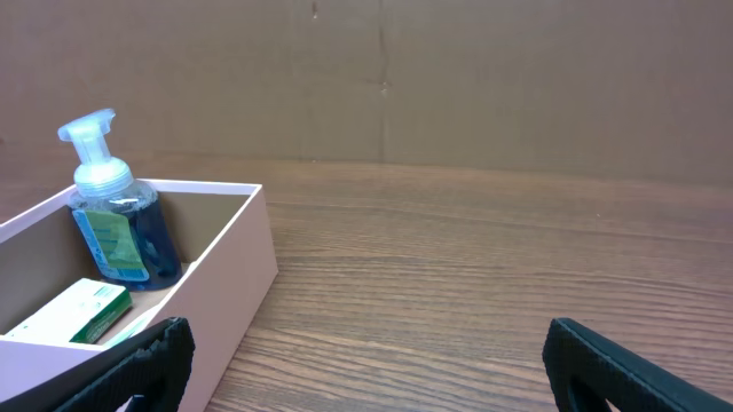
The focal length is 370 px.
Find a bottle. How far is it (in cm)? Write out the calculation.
Pixel: (112, 200)
Edges: (74, 122), (156, 288)
Size in the image = √((156 - 74)² + (288 - 122)²) = 185 px
Actual size ≈ 16.8 cm
Distance from the camera = focal length × actual size / size in the image = 370 × 16.8 / 185 = 33.6 cm
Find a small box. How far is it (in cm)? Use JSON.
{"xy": [220, 206], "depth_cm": 36.0}
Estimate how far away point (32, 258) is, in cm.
31.4
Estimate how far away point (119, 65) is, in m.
0.637
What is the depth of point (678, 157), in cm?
54.0
